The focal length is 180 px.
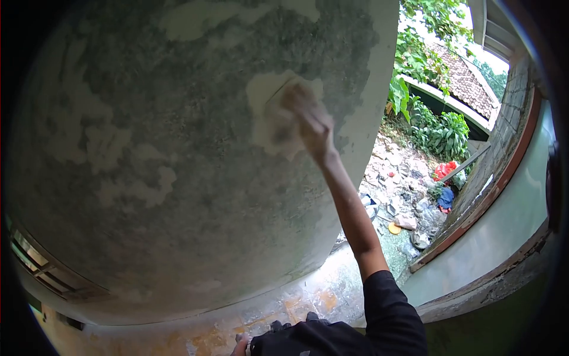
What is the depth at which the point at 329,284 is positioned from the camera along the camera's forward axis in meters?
1.36

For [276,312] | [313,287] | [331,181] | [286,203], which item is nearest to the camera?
[331,181]

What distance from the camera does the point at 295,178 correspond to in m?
0.49

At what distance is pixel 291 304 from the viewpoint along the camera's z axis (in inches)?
49.54

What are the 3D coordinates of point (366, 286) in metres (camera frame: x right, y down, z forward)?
(0.166, 0.197, 0.295)

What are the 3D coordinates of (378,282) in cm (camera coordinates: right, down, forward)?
(17.5, 17.4, 26.5)

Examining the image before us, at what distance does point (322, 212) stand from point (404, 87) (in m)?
3.90

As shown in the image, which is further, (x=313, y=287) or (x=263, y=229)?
(x=313, y=287)

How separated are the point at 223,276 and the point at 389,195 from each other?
6.880 ft

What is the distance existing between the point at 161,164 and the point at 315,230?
67.9 cm

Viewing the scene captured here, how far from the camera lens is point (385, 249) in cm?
155.7

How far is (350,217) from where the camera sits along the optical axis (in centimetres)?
36.8

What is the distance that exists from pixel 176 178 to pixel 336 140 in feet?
1.28

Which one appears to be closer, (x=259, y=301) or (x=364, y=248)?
(x=364, y=248)

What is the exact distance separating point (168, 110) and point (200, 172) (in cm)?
14.8

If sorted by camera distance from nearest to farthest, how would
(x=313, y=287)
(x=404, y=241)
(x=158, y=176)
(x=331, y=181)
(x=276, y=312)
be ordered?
1. (x=158, y=176)
2. (x=331, y=181)
3. (x=276, y=312)
4. (x=313, y=287)
5. (x=404, y=241)

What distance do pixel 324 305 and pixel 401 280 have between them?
2.520ft

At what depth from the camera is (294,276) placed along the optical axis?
1279 millimetres

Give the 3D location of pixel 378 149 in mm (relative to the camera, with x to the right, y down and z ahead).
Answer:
(1596, -617, 2699)

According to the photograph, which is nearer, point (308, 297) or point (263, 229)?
point (263, 229)

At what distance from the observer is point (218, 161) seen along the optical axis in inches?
13.55

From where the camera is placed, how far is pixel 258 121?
1.065 feet

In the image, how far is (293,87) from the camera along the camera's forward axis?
0.974 ft
